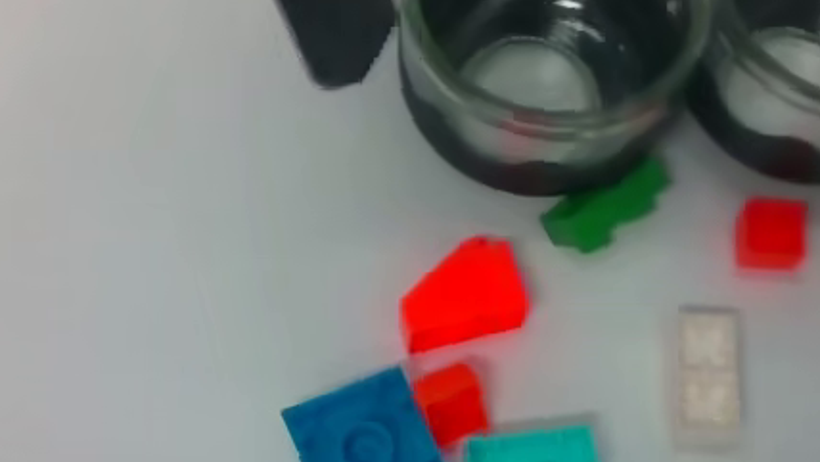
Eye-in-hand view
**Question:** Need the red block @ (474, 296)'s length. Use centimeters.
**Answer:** Around 3.2 cm

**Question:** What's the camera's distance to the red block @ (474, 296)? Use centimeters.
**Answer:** Around 29.6 cm

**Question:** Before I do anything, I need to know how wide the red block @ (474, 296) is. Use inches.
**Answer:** Around 0.9 in

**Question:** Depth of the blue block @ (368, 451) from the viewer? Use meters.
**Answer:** Around 0.285 m

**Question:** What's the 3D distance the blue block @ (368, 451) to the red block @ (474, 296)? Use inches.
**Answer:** Around 1.9 in

